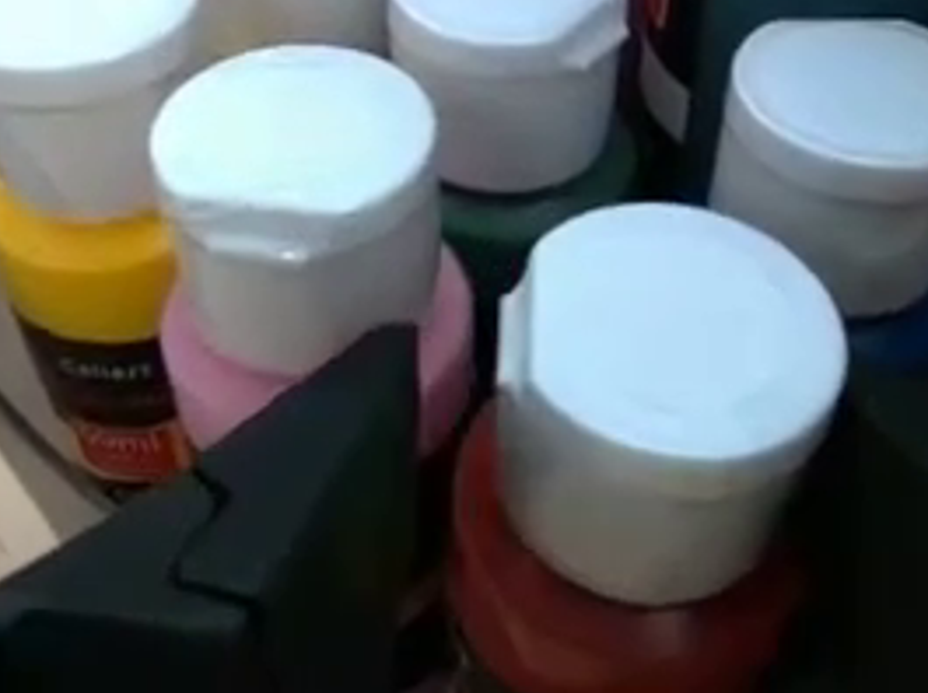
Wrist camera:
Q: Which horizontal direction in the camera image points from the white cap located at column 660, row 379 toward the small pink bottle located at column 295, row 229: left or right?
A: left
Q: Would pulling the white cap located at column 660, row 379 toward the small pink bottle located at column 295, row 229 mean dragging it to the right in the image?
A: no
